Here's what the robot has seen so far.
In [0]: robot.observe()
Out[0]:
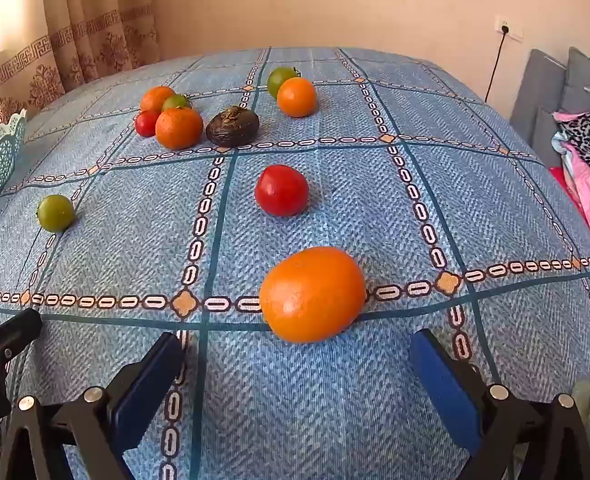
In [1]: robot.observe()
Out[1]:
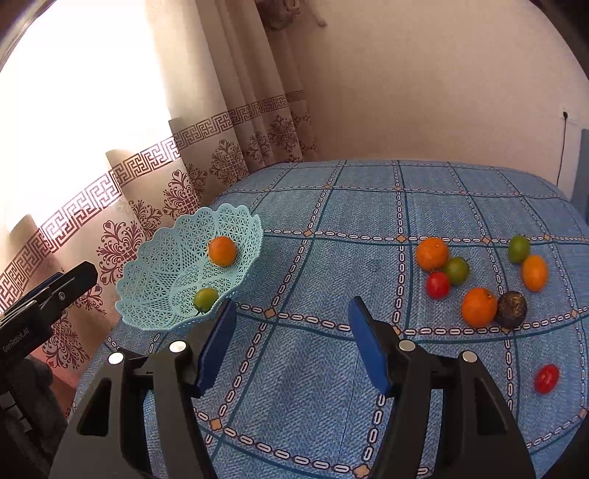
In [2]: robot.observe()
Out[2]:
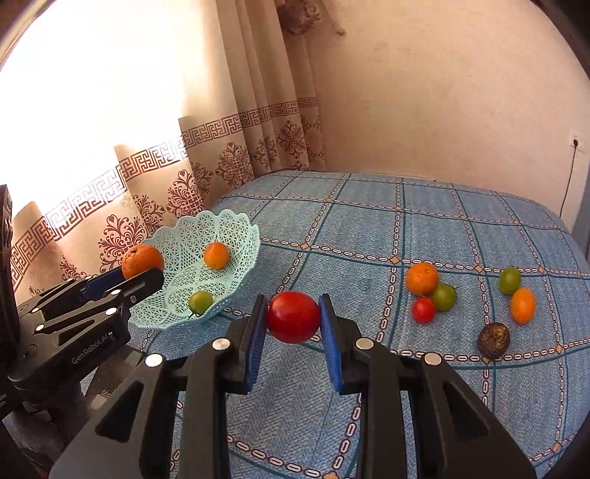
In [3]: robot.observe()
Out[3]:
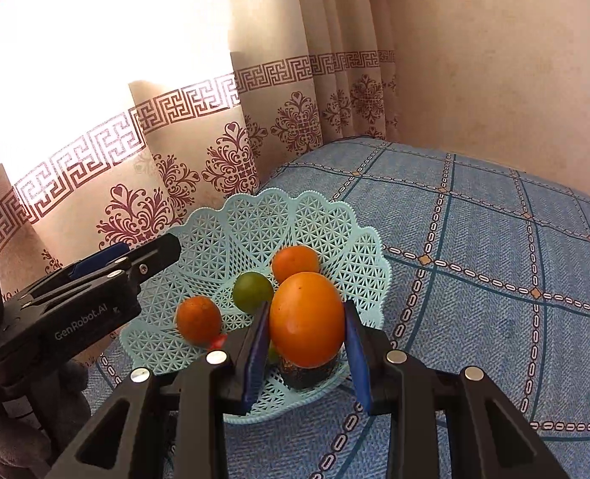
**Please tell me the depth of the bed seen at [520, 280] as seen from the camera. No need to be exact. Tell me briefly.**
Around 18 cm.

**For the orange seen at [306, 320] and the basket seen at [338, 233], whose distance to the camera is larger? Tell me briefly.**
the basket

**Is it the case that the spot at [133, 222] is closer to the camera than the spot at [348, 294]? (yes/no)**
no

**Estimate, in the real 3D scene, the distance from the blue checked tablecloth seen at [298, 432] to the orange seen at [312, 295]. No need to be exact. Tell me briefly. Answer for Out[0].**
Approximately 5 cm.

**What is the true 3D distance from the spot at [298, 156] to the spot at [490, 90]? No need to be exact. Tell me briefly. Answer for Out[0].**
Straight line: 139 cm.

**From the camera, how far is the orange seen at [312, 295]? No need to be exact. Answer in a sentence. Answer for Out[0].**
Its depth is about 9 cm.

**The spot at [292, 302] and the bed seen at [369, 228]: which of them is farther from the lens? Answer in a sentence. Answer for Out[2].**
The farther one is the bed seen at [369, 228].

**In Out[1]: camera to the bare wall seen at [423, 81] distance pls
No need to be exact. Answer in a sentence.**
I'd say 69 cm.

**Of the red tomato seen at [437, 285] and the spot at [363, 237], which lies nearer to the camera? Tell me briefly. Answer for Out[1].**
The red tomato seen at [437, 285], it seems.

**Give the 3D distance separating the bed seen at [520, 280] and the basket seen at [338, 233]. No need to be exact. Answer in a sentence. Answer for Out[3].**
They're about 19 cm apart.

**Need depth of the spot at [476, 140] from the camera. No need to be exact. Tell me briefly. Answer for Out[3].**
Around 79 cm.

